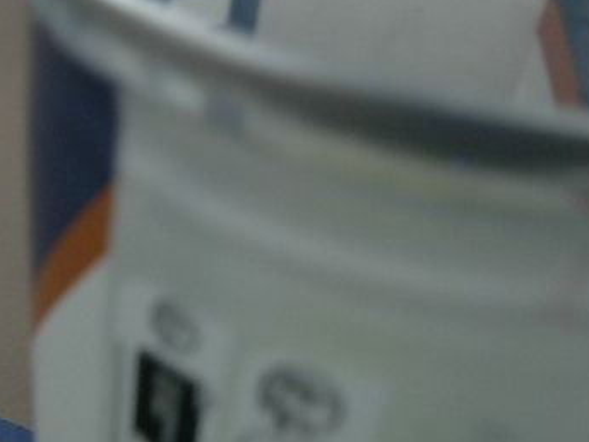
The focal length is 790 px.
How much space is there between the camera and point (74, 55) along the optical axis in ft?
0.560

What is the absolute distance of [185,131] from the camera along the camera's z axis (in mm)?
159

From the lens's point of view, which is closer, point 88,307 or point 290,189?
point 290,189

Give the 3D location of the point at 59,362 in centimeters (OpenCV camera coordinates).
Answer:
(-5.7, 3.4, 18.9)

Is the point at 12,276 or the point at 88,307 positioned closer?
the point at 88,307

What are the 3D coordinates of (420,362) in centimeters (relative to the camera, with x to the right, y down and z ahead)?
(2.4, 2.7, 15.9)

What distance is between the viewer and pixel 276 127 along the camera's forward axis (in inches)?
6.09

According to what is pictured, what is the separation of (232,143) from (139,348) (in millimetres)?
48

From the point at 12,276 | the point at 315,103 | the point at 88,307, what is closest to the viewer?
the point at 315,103

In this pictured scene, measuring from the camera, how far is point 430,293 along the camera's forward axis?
0.158 meters

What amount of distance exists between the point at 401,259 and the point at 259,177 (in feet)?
0.104

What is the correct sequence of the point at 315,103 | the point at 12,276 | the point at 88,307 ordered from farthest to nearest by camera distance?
the point at 12,276 → the point at 88,307 → the point at 315,103

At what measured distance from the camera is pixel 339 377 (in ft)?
0.511

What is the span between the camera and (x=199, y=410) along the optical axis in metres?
0.160

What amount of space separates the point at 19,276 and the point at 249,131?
221mm

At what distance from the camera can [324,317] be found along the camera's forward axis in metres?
0.155

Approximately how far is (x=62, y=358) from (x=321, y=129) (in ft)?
0.282

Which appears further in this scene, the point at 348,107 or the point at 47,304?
the point at 47,304

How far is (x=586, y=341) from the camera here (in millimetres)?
181

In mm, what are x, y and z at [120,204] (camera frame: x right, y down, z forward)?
(-37, -3, 166)

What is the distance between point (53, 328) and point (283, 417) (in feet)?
0.217

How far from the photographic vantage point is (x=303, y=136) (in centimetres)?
15.5
